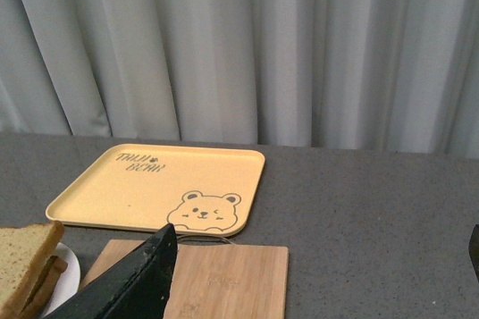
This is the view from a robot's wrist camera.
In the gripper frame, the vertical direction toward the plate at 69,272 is down.
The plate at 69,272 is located 16.7 in from the end effector's fingertips.
